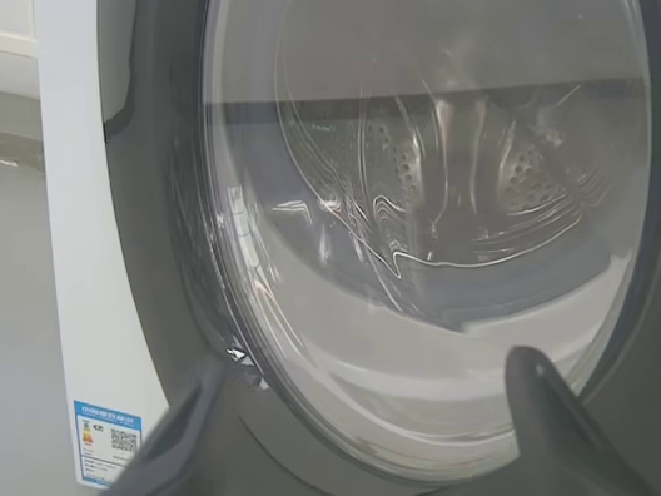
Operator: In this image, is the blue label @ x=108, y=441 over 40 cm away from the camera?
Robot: yes
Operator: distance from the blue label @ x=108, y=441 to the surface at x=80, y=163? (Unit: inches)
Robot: 11.1 in
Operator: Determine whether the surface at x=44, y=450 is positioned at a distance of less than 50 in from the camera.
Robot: yes
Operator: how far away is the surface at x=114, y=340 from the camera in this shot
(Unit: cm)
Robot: 55.5 cm
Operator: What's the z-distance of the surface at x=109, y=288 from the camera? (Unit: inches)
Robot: 21.0 in
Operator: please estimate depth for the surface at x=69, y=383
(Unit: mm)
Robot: 587 mm
